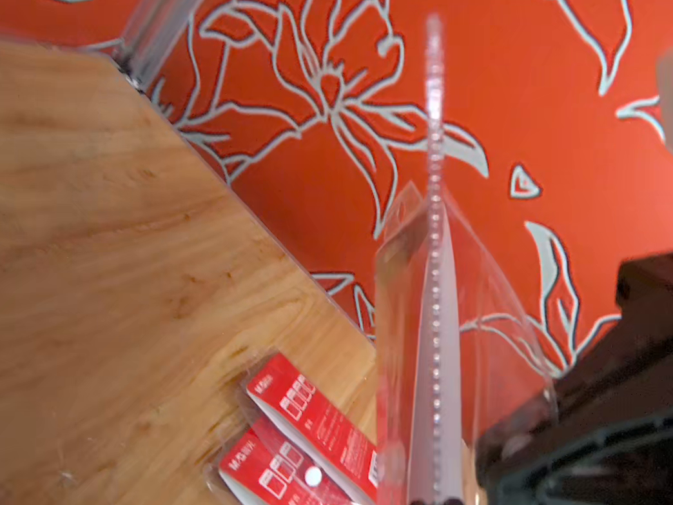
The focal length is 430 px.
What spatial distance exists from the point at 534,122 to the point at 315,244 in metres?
0.320

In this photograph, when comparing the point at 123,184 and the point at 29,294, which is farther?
the point at 123,184

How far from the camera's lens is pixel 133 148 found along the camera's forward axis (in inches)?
19.48

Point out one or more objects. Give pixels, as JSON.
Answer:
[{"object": "clear ruler", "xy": [436, 170]}]

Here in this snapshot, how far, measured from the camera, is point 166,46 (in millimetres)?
626

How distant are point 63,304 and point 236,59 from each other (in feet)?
1.226

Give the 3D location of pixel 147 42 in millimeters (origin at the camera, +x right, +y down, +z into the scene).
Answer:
(-222, -241, 618)

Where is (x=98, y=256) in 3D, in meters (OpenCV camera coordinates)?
(-0.173, 0.004, 0.381)

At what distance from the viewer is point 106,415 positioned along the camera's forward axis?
30.3cm

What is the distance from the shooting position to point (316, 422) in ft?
1.245

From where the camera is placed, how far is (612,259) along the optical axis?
47.1cm

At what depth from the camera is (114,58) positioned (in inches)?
24.42

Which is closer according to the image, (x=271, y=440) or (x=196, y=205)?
(x=271, y=440)

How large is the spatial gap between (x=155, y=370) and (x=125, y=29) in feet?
1.424

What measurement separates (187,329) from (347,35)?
1.188ft

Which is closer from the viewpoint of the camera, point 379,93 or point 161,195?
point 161,195

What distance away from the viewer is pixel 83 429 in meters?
0.290

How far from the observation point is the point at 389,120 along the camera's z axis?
1.777 ft
